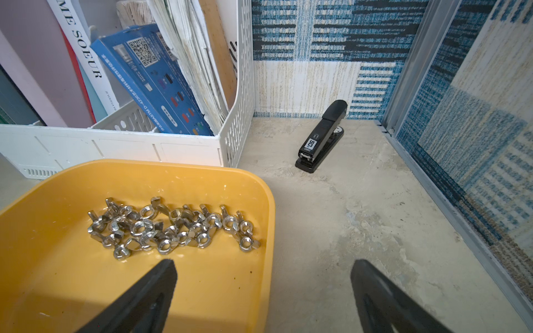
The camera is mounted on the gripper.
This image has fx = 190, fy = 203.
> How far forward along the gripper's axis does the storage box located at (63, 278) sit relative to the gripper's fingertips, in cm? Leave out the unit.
5.7
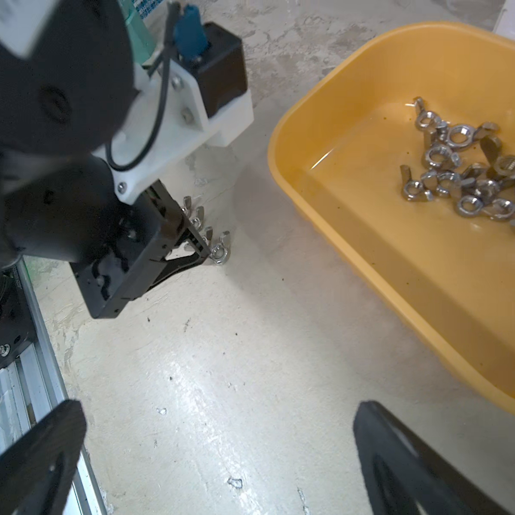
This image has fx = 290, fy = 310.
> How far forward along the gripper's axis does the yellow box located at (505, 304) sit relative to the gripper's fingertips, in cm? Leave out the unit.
9.9
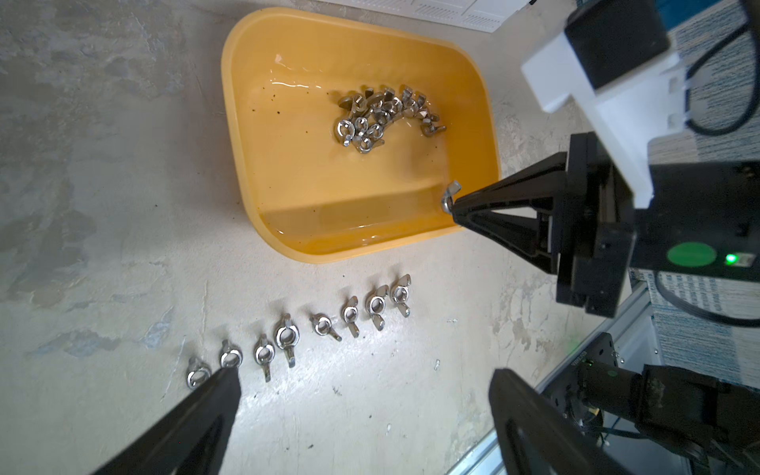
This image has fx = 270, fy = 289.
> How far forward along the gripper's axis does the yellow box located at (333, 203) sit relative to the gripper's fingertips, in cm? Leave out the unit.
17.3
